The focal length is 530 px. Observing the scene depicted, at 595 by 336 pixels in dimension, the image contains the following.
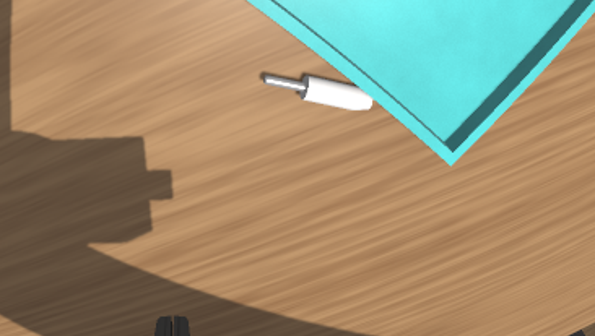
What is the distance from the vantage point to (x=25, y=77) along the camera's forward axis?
0.200 meters

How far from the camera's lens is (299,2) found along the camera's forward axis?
206 millimetres

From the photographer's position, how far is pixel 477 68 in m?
0.239

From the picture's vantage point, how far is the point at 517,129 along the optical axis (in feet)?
0.876

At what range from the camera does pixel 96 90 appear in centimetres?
21.1

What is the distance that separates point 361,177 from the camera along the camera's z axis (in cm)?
26.4

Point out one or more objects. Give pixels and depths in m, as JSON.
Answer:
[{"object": "plug", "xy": [325, 91], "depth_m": 0.222}]

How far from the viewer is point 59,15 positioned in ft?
0.623

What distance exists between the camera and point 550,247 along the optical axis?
328 millimetres
